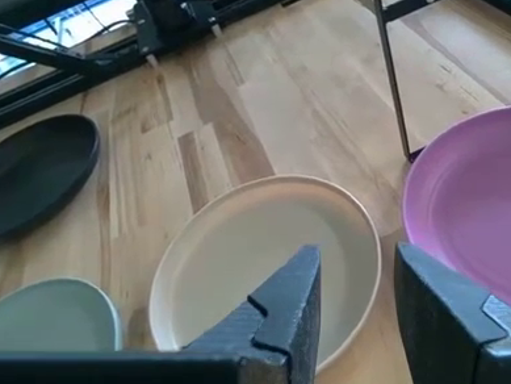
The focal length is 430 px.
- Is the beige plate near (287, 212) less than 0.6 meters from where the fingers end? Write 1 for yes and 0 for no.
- 1
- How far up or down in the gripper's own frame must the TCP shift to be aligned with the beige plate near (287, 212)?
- 0.098 meters down
